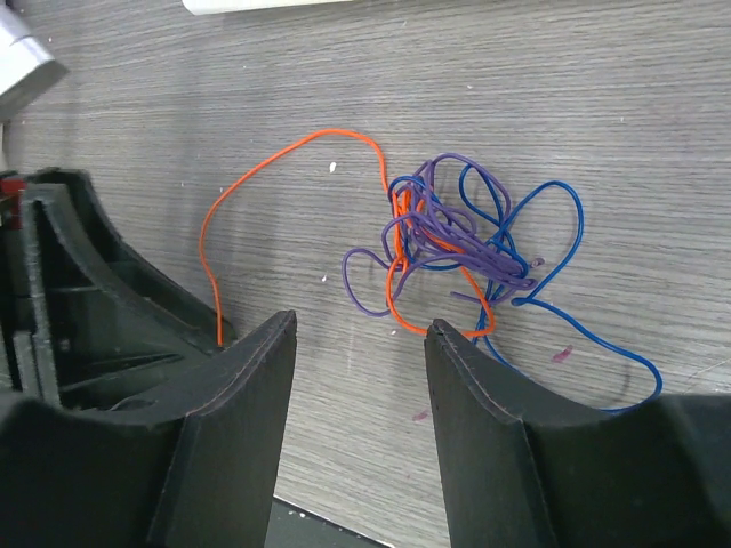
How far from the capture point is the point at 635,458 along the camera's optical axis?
4.0 cm

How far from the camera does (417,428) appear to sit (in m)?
0.219

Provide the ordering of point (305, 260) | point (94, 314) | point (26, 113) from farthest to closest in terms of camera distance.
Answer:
point (26, 113) → point (305, 260) → point (94, 314)

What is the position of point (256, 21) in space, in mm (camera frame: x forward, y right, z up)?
(275, -69, 157)

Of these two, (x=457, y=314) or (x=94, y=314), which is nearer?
(x=94, y=314)

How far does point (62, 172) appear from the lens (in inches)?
8.12

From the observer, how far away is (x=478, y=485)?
81 mm

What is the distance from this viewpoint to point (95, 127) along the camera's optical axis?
33.7 centimetres

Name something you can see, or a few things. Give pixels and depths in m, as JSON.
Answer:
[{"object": "counter", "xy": [641, 113], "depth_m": 0.185}]

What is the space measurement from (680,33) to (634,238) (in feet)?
0.278

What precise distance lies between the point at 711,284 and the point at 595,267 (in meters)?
0.041

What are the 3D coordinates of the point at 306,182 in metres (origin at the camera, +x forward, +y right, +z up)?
(0.253, -0.034, 0.052)

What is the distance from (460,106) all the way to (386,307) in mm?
106

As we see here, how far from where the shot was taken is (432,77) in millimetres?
225

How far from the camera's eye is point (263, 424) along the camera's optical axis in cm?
10.6

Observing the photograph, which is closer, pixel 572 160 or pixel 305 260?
pixel 572 160

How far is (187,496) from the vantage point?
0.063 m

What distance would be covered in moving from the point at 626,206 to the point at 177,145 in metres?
0.268
